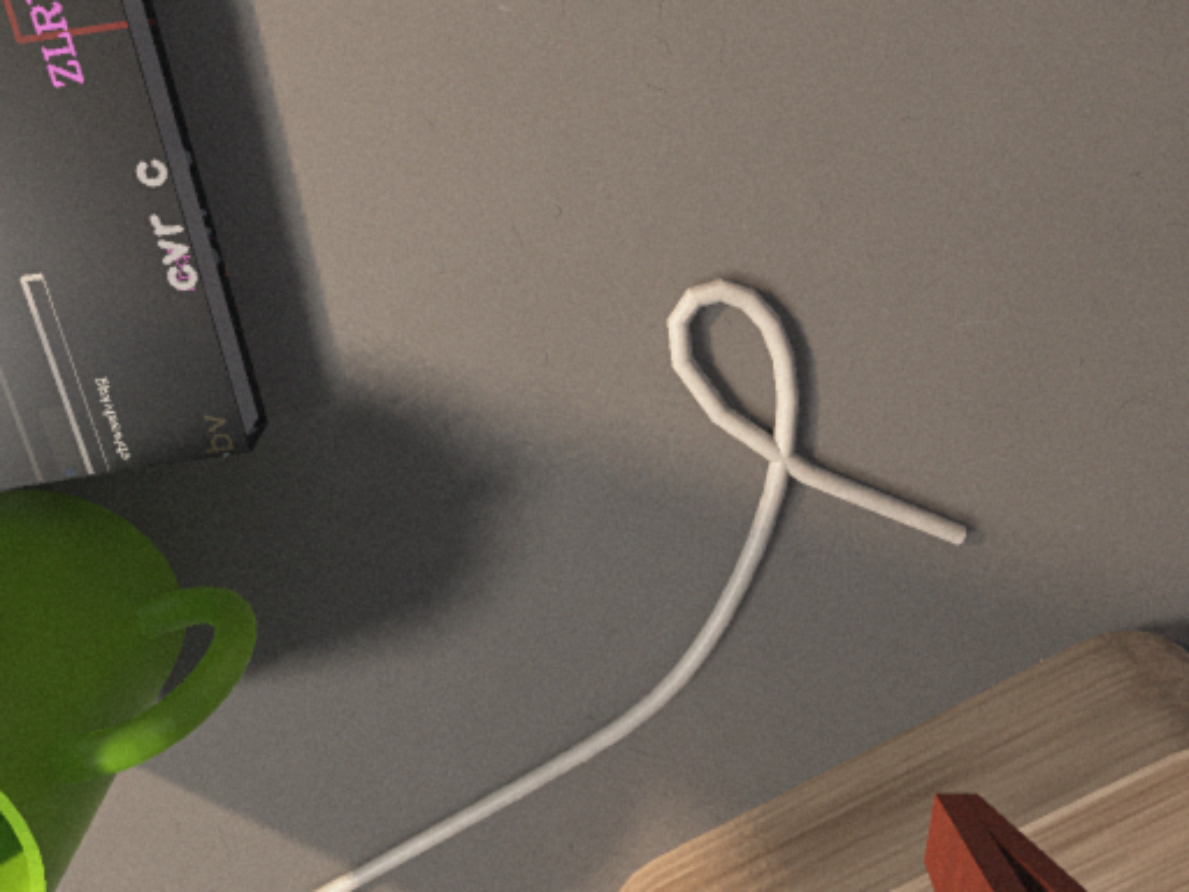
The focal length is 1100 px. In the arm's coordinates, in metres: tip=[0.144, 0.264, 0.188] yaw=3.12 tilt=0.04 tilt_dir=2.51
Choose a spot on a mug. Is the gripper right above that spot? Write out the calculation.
Mug: at (91, 670)
Where the gripper would land: (502, 285)
Gap right in the image ≈ -0.097 m
Gap up in the image ≈ -0.080 m
Image right, in the arm's axes = (cos(yaw), sin(yaw)) = (cos(3.12), sin(3.12)) = (-1.000, 0.022)
Image up, in the arm's axes = (-sin(yaw), cos(yaw)) = (-0.022, -1.000)
Move = gap right × image right + gap up × image up = -0.097 × (-1.000, 0.022) + (-0.080) × (-0.022, -1.000) = (0.099, 0.078) m
Target = tip + move = (0.144, 0.264) + (0.099, 0.078) = (0.243, 0.342) m
Distance to move = √(0.099² + 0.078²) = 0.126 m
Lined up (within 0.02 m)? 0.126 ≥ 0.02, so no
